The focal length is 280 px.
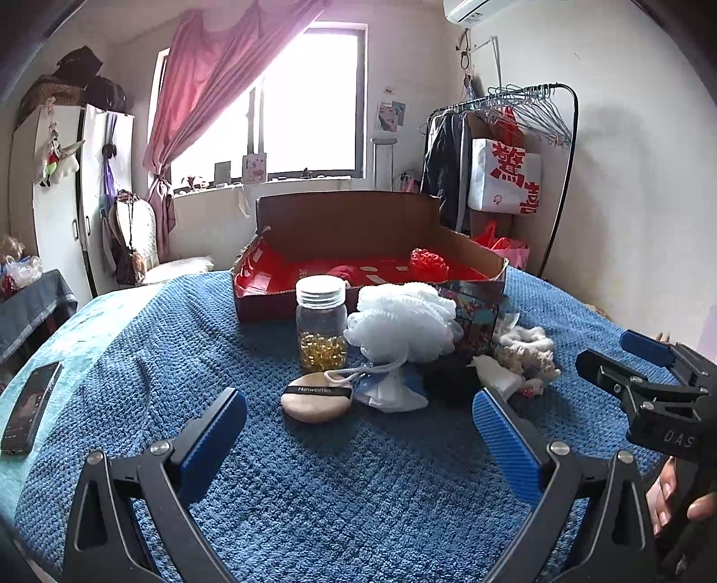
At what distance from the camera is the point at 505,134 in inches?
35.15

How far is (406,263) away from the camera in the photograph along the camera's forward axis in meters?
0.54

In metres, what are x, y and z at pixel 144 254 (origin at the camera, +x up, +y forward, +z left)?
(0.380, 1.416, 1.449)

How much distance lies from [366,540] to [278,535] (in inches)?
1.81

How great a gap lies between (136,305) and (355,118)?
2.03 meters

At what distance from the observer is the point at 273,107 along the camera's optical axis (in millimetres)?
1567

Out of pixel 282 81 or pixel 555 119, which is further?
pixel 282 81

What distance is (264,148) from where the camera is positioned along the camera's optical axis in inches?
66.70

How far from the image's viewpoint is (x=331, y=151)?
180.5cm

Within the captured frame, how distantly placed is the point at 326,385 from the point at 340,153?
204.6 centimetres

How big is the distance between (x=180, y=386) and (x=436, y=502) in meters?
0.22

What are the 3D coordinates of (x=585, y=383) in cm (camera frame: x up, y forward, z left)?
(-7.4, 20.4, -23.3)

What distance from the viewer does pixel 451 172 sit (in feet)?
3.52

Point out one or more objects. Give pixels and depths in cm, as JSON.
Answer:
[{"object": "white loofah", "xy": [400, 323], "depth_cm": 20.5}, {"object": "blue blanket", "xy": [340, 485], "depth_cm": 14.0}]

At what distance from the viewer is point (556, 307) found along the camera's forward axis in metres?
0.37

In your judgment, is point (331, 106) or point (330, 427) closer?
point (330, 427)

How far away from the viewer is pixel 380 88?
4.998 ft

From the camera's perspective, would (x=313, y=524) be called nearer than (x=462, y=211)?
Yes
